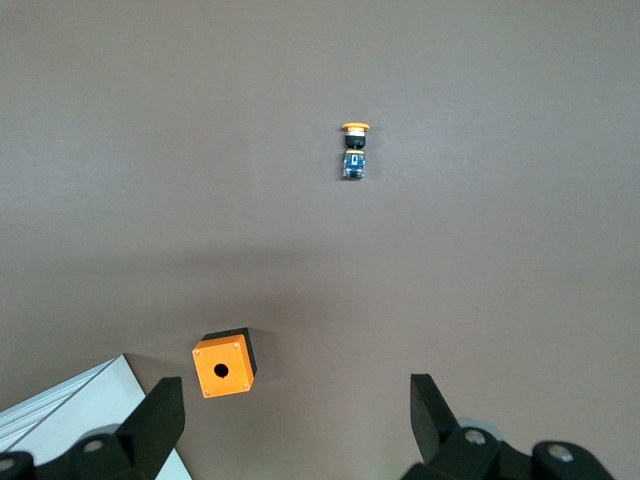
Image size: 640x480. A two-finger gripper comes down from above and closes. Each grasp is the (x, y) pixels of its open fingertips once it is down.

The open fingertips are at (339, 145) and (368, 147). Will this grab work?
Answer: Yes

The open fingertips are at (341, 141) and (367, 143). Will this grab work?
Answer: Yes

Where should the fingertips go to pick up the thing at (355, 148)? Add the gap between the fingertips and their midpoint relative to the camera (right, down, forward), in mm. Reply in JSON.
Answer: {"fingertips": [[337, 150], [369, 152]], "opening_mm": 47, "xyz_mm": [46, -132, 567]}

